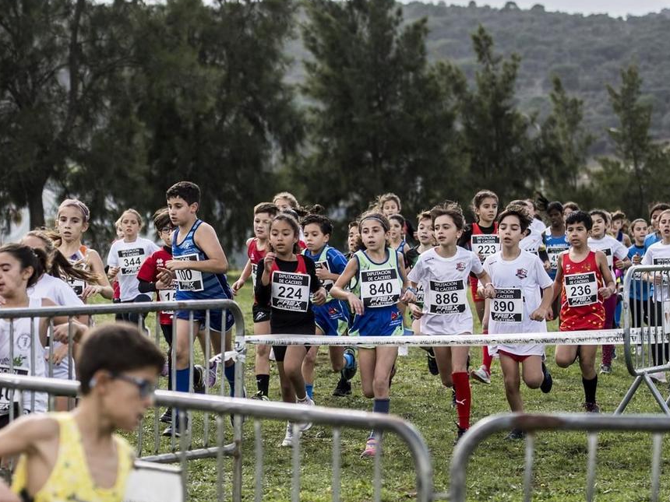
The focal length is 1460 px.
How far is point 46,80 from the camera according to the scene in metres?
43.4

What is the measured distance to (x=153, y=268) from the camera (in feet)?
43.6

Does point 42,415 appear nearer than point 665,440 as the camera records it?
Yes

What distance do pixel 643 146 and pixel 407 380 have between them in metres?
35.6

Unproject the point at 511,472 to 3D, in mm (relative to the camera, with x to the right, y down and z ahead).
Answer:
(1236, 1564, 10431)

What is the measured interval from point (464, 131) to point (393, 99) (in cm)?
287

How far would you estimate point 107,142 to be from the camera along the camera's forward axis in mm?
42914

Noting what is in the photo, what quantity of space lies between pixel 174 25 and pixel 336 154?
6.95 metres

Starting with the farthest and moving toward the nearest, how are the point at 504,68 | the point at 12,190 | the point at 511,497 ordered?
the point at 504,68
the point at 12,190
the point at 511,497

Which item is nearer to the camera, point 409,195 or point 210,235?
point 210,235

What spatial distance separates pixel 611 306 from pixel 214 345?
27.1ft

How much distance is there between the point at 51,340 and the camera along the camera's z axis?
8.28m

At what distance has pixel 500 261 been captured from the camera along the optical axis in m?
12.8

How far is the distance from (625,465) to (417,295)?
9.00 ft

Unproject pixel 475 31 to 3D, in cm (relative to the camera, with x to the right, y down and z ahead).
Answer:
(486, -764, 5152)

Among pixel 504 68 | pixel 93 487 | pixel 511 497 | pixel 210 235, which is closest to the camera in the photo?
pixel 93 487

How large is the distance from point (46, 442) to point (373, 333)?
27.4ft

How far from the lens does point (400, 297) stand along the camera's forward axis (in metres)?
12.5

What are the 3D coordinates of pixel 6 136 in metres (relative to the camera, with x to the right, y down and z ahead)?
(-9.60, -3.36, 42.23)

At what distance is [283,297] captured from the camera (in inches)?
487

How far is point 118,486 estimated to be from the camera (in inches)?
169

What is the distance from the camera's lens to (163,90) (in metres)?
44.8

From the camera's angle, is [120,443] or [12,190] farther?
[12,190]
